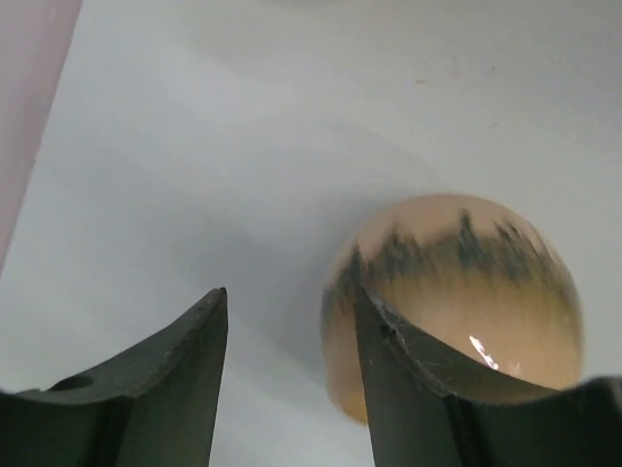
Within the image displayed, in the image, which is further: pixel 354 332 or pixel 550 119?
pixel 550 119

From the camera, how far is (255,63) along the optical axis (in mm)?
248

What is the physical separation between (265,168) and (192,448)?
0.182 meters

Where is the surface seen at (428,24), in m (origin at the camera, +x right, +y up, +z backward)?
(0.057, 0.102, -0.221)

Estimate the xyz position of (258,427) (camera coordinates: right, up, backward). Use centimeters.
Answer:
(-3.5, -12.9, -29.0)

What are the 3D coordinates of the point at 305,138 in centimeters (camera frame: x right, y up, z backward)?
(-0.3, 5.2, -24.8)

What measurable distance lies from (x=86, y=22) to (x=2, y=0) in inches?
1.70

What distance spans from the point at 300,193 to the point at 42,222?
196 mm

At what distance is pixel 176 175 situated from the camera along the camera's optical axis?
10.82 inches

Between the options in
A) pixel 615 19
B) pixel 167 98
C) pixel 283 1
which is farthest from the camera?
pixel 167 98

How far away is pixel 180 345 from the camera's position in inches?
3.72

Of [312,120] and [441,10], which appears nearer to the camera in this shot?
[441,10]

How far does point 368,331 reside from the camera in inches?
4.83

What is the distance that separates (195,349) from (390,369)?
0.043 m

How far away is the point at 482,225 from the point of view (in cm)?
16.5

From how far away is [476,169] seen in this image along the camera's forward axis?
22.6 cm

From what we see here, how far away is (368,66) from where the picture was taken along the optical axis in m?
0.232

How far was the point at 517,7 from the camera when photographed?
0.686 ft

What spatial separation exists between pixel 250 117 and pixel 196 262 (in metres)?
0.096

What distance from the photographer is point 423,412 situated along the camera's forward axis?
0.071m

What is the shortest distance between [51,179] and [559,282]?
309 millimetres

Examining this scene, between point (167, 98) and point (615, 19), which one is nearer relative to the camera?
point (615, 19)

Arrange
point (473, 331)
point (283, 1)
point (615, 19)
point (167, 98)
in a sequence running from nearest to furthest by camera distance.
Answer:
point (473, 331) < point (615, 19) < point (283, 1) < point (167, 98)
